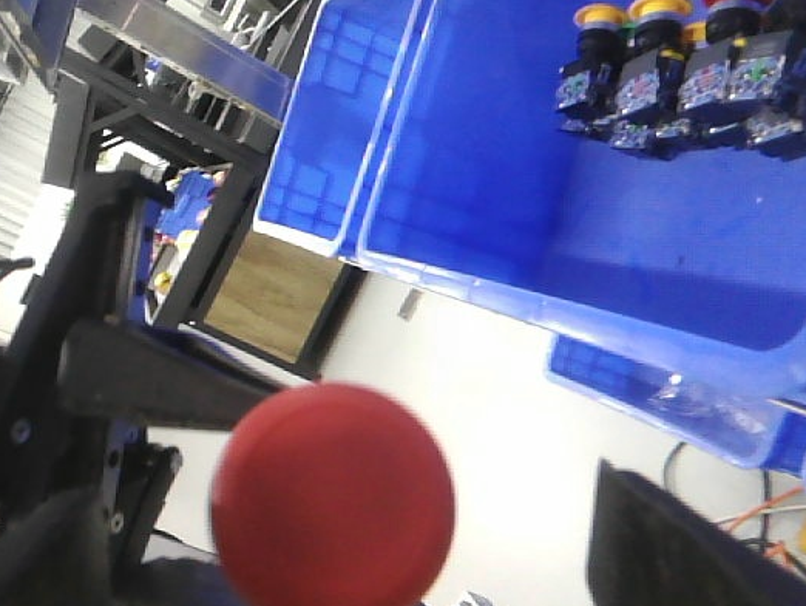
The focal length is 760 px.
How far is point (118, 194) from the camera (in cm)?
20.4
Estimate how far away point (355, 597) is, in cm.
10.6
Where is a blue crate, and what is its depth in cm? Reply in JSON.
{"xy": [689, 268], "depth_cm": 49.3}
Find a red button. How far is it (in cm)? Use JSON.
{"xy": [332, 498], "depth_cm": 11.0}
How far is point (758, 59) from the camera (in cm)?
40.6
